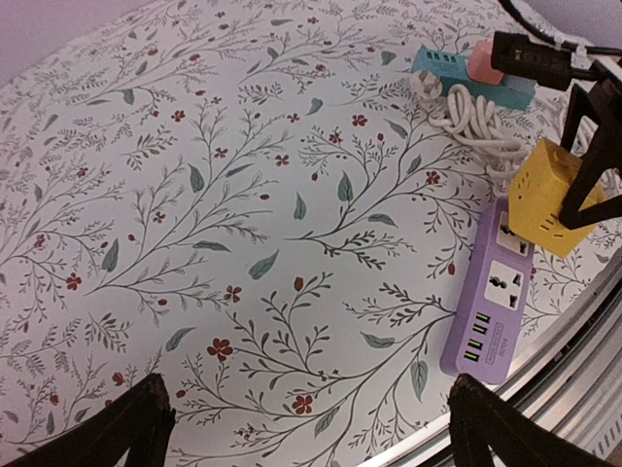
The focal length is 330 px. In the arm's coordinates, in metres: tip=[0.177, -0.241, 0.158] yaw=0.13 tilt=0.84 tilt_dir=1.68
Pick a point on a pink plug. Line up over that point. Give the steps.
Pink plug: pixel (480, 68)
Spot straight below the gripper: (304, 377)
Offset right in the picture ≈ 0.190 m
Offset up in the picture ≈ 0.294 m
Picture right, in the arm's axes = (cos(yaw), sin(yaw)) = (cos(0.13), sin(0.13)) = (0.992, 0.130)
Picture up, in the arm's axes = (-sin(yaw), cos(yaw)) = (-0.130, 0.992)
Move = offset right × picture right + offset up × picture up = 0.190 × (0.992, 0.130) + 0.294 × (-0.130, 0.992) = (0.150, 0.316) m
Target = tip + move = (0.177, -0.241) + (0.150, 0.316) = (0.327, 0.075) m
Distance to move = √(0.150² + 0.316²) = 0.350 m
Lined up to begin with (within 0.02 m)? 0.350 ≥ 0.02, so no
